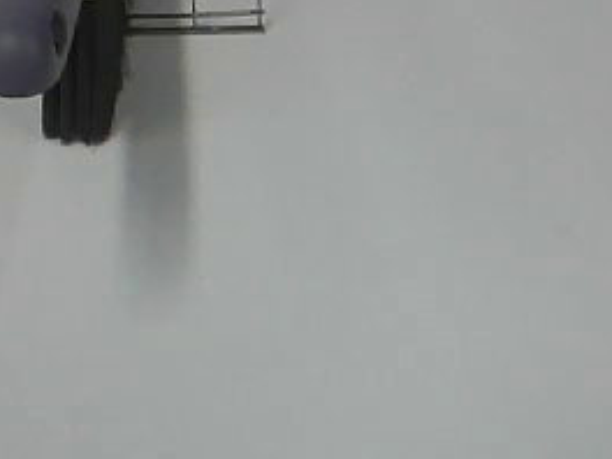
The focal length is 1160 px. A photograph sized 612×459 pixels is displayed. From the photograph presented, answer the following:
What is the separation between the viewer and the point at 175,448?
0.436m

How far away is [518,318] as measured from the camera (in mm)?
489

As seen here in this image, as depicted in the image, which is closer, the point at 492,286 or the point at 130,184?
the point at 492,286

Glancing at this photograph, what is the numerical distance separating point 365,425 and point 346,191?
13.9 cm

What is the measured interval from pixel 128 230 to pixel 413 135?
151mm

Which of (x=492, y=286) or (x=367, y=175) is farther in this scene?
(x=367, y=175)

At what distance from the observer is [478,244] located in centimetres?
52.2

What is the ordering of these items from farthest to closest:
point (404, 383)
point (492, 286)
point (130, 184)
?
point (130, 184) > point (492, 286) > point (404, 383)

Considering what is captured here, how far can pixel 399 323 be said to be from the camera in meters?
0.486

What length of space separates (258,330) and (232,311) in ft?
0.050

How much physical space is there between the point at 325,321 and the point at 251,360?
38 millimetres

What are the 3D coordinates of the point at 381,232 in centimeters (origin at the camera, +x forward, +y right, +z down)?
(52.7, 3.4, 0.2)

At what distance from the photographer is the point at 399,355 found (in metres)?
0.472

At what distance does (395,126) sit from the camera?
58.5 cm

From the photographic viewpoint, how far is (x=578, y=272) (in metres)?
0.510

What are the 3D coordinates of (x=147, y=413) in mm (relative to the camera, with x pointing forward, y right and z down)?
(448, -62, 72)

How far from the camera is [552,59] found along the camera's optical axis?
0.627m

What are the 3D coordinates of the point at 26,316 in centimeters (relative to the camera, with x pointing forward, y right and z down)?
(48.5, -11.8, 3.7)

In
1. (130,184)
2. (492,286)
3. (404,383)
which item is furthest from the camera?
(130,184)

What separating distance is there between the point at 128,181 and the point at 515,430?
0.721ft

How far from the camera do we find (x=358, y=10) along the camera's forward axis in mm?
662

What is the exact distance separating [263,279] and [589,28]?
0.259 meters
